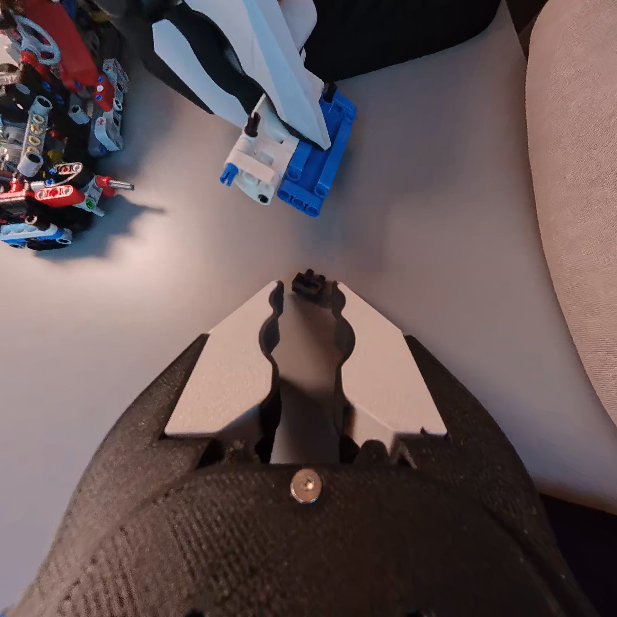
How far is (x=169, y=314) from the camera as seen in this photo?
0.161 m

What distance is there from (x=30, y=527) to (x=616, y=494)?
29.8 centimetres

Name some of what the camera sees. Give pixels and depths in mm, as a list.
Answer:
- white-and-blue lego assembly (290, 160): 131 mm
- grey table (167, 300): 163 mm

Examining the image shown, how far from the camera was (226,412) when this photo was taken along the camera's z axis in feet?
0.222

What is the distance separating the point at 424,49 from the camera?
188 mm

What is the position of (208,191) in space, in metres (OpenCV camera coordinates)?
(-0.070, -0.081, 0.180)

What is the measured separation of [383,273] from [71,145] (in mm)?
225

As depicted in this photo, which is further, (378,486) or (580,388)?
(580,388)

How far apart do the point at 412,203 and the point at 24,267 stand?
26.2cm

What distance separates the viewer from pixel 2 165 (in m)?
0.158

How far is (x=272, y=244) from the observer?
6.59 inches

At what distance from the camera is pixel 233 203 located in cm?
17.6

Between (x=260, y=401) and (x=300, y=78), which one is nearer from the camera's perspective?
(x=260, y=401)

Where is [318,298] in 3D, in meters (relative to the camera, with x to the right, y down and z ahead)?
(0.006, -0.006, 0.157)

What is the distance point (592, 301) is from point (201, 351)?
7.36 inches

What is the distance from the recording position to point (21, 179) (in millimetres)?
156

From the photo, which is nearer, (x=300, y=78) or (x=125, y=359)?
(x=300, y=78)

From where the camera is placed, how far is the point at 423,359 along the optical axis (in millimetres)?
85
